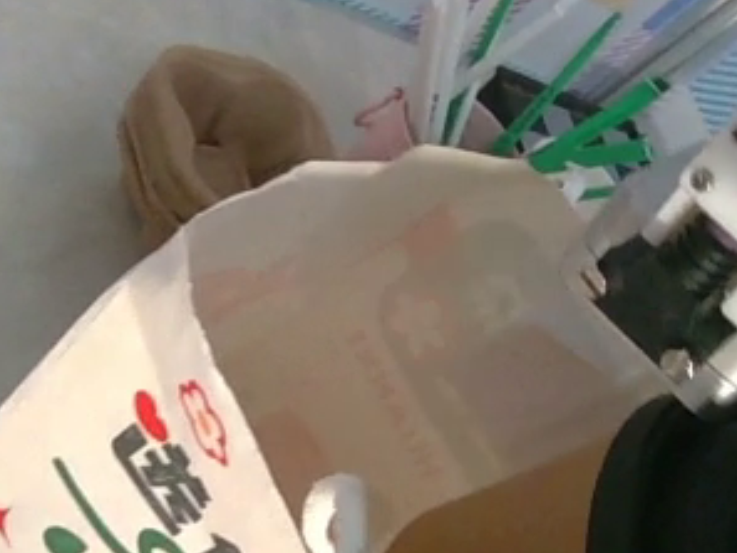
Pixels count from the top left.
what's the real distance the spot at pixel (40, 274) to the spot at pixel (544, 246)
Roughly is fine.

29 centimetres

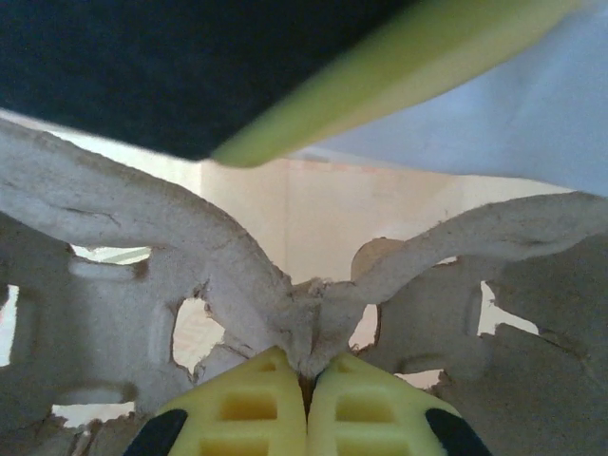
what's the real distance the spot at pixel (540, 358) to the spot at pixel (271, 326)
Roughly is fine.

9 centimetres

